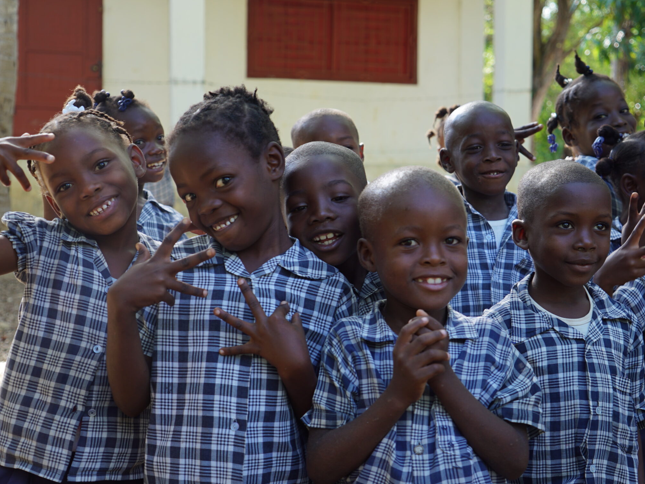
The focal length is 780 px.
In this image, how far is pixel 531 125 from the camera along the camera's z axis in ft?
11.8

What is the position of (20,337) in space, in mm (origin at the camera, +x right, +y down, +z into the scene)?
(-825, 262, 2158)

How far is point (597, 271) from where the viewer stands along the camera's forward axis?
92.9 inches

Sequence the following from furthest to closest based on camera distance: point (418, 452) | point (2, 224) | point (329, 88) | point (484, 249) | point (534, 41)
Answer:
point (534, 41)
point (329, 88)
point (2, 224)
point (484, 249)
point (418, 452)

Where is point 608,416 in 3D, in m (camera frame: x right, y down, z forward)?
(0.76, 0.46, 2.03)

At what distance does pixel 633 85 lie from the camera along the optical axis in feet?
57.9

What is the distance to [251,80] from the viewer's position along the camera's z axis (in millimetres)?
9388

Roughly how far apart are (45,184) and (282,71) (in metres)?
7.41

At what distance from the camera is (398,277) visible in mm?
1840

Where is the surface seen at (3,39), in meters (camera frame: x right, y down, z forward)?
(-2.97, -1.88, 7.39)

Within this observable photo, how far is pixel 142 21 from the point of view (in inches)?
358

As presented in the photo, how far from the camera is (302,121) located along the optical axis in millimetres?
3556

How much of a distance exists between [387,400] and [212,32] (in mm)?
8174

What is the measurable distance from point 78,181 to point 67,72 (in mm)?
7388

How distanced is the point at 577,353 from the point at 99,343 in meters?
1.29

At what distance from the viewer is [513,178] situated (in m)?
9.18

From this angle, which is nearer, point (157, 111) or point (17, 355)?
point (17, 355)

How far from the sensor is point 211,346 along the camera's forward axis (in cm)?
193

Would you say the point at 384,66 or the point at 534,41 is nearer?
the point at 384,66

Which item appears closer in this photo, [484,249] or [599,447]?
[599,447]

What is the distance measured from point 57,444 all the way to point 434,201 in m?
1.17

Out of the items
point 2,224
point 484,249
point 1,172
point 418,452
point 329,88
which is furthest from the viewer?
point 329,88

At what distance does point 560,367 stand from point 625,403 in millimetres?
219
